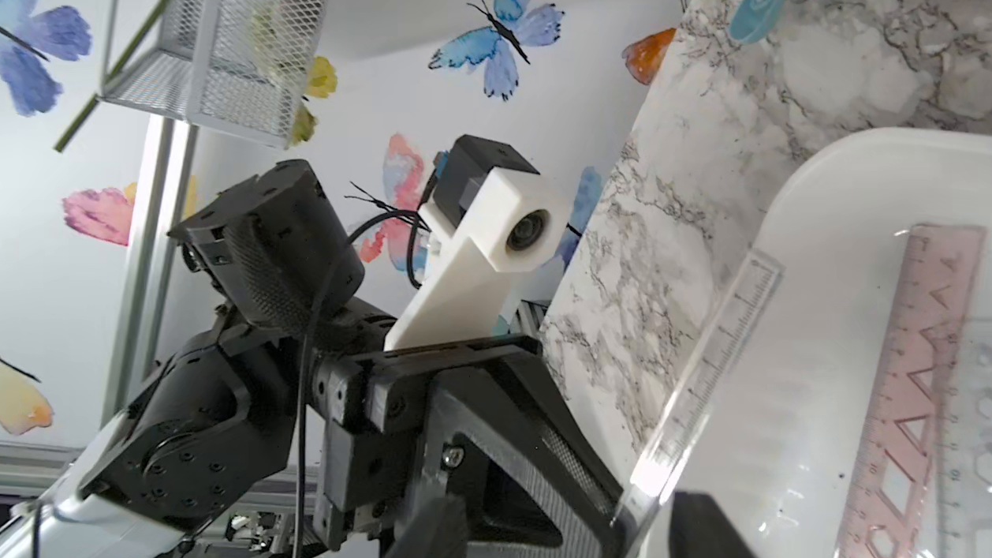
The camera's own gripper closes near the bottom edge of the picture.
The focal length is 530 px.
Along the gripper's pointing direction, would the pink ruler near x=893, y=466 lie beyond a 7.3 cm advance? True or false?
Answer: true
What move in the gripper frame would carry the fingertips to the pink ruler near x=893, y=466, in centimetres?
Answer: right: 15 cm, down: 10 cm, forward: 10 cm
